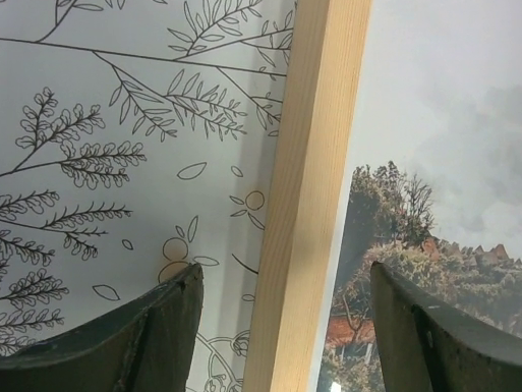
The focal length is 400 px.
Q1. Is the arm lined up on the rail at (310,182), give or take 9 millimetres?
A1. No.

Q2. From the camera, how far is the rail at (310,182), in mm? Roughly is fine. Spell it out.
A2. One hundred fifty-seven millimetres.

